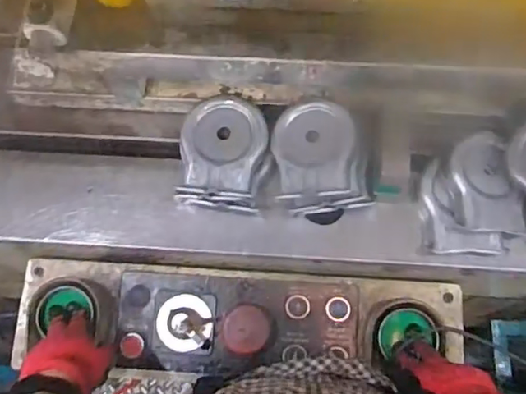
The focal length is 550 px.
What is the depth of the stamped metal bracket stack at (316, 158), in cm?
64.7
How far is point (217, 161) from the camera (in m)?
0.632
